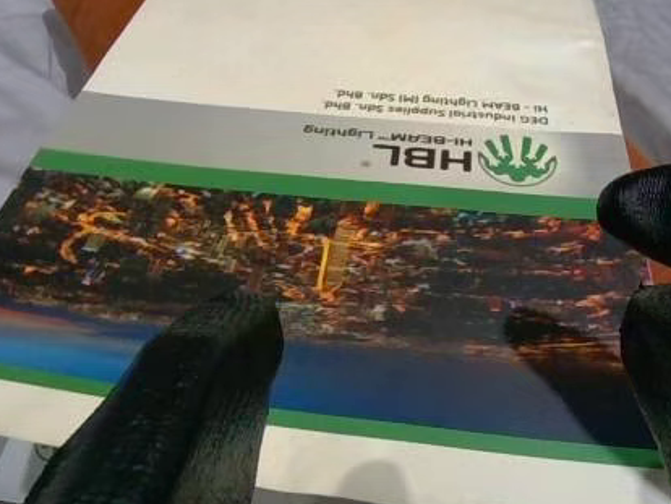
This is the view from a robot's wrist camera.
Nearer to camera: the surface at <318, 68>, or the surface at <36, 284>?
The surface at <36, 284>
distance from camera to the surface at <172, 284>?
19.4cm
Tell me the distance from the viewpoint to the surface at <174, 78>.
25.4cm
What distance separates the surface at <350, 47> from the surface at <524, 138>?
8.2cm
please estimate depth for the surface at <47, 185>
22.0cm
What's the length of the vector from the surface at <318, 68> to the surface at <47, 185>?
10.5cm
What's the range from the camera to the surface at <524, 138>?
22.9cm
